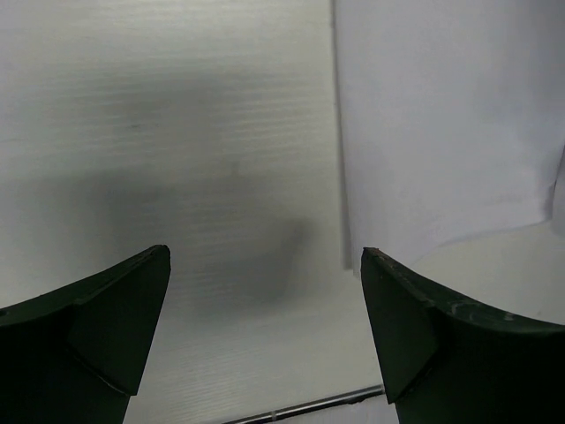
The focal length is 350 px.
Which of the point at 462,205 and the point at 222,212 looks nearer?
the point at 222,212

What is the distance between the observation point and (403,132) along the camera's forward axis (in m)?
0.184

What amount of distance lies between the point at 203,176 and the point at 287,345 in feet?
0.448

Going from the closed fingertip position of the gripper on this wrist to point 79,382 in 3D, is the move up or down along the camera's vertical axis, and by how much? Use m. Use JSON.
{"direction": "down", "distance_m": 0.025}

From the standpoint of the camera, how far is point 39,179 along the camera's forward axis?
0.152 metres

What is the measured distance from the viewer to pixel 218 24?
14.1 cm

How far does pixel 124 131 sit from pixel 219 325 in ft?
0.418

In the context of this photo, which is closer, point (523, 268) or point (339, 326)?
point (339, 326)

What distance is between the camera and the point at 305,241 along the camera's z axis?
20.2 cm

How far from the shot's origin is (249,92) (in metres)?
0.156

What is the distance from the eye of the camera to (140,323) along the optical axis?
12.0 cm

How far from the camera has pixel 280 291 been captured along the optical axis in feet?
0.703

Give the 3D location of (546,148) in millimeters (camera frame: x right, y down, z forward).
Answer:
(169, -41, 213)

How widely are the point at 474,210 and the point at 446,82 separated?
0.090m

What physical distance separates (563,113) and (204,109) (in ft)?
0.687

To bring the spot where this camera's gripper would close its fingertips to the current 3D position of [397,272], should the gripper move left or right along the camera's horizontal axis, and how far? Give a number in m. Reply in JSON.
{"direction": "right", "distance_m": 0.044}

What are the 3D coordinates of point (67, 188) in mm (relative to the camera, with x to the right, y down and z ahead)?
(-95, -12, 157)

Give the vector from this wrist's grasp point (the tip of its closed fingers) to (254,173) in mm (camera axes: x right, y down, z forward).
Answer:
(-5, -38, 25)

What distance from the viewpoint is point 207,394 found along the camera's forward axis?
242 millimetres

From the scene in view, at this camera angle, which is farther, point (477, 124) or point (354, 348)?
point (354, 348)

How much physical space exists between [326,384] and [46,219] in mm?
225

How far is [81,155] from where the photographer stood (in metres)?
0.151

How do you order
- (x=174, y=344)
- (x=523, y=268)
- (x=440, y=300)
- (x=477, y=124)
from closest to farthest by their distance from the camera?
(x=440, y=300) → (x=477, y=124) → (x=174, y=344) → (x=523, y=268)

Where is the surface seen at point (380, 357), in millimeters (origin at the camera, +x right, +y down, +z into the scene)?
(37, 50, 121)

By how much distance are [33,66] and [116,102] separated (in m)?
0.031

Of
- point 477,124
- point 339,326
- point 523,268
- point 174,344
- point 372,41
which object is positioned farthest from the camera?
point 523,268

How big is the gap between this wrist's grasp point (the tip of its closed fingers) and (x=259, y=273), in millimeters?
58
